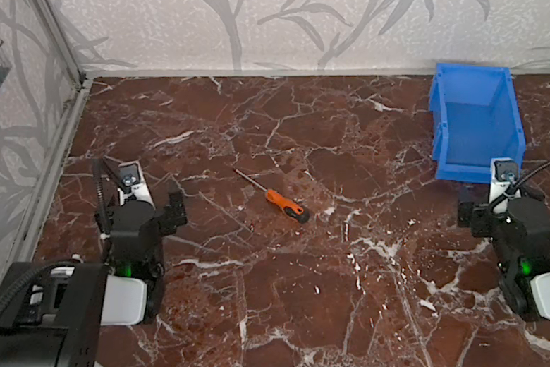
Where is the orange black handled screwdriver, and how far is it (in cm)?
(288, 207), 97.9 cm
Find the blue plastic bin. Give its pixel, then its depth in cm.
(474, 117), 114.8 cm
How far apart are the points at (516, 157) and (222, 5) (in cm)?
67.9
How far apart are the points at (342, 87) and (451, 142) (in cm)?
32.3
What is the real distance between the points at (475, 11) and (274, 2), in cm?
44.9
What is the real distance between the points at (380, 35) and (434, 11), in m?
0.132
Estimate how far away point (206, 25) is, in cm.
116.9
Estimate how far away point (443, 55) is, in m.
1.251
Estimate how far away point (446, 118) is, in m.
1.009
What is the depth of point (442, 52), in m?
1.246
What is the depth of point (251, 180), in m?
1.041
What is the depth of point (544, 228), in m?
0.714
